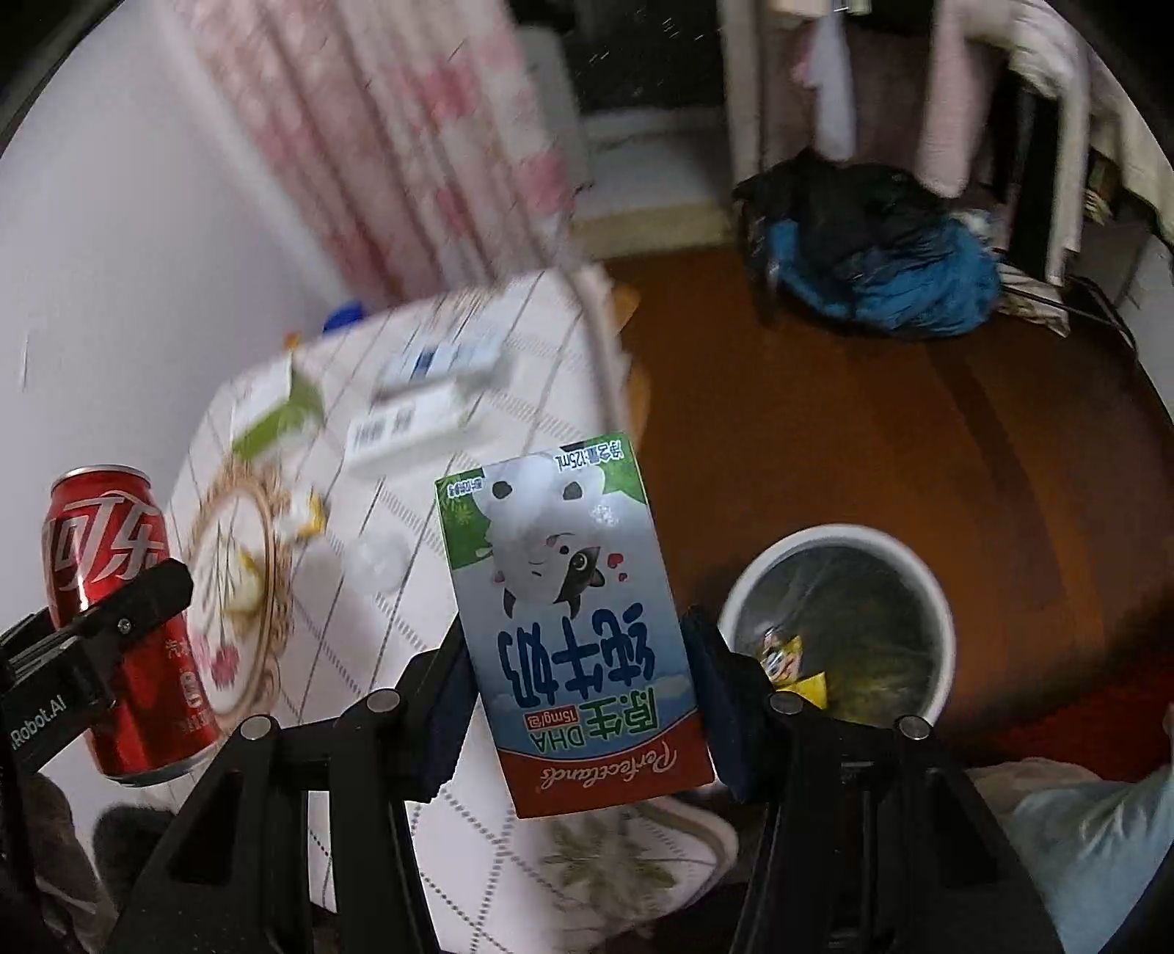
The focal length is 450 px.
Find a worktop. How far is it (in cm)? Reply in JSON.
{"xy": [511, 414], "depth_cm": 33.1}
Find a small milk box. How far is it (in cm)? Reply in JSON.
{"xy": [573, 624], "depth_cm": 9.8}
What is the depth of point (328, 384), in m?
0.413
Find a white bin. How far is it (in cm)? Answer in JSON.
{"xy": [943, 624], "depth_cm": 32.3}
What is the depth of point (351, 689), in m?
0.253
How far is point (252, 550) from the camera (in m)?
0.331
